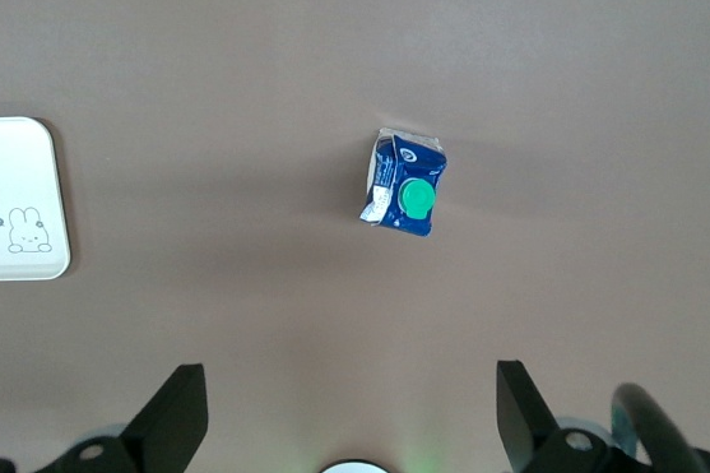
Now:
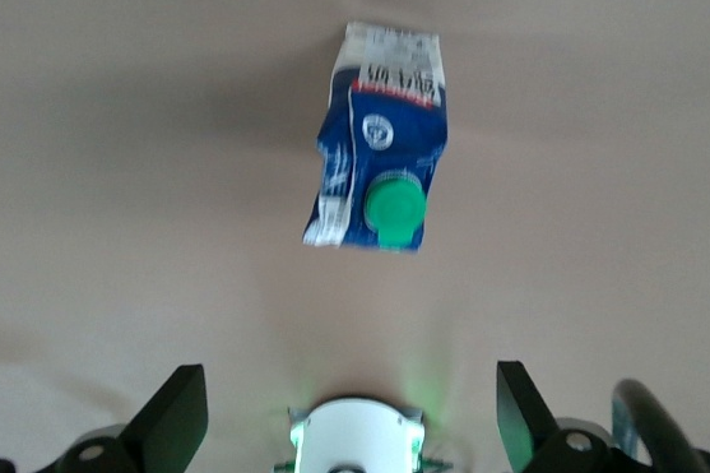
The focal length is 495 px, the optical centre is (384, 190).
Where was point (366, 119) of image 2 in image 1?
[402, 149]
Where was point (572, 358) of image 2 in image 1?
hidden
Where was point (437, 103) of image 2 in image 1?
[440, 152]
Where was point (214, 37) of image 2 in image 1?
[292, 133]
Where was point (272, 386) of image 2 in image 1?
[282, 450]
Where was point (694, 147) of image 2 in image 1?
[616, 224]
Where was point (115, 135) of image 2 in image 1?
[207, 198]
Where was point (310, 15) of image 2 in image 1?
[356, 122]
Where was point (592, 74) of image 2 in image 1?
[539, 169]
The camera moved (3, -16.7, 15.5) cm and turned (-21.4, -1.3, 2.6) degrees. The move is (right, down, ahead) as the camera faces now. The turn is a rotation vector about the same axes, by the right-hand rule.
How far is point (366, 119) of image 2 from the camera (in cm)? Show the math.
Match in image 1: (402, 149)
Lens distortion: small
Corrected for the turn = (402, 149) rotated by (21.4, 1.3, -2.6) degrees = (409, -54)
Shift in y = -54 - 119 = -173 px
Pixels from centre = -54 - 190 = -244 px
Depth = (focal length * move down - pixels from centre * move ahead) / shift = (495 * (-16.7) - (-244) * 15.5) / (-173) = (-8266.5 - (-3782)) / (-173) = -4484.5 / (-173) = 25.9 cm
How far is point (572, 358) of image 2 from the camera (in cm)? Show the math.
Match in image 1: hidden, so can't triangulate
Depth by eye ≈ 61.6 cm
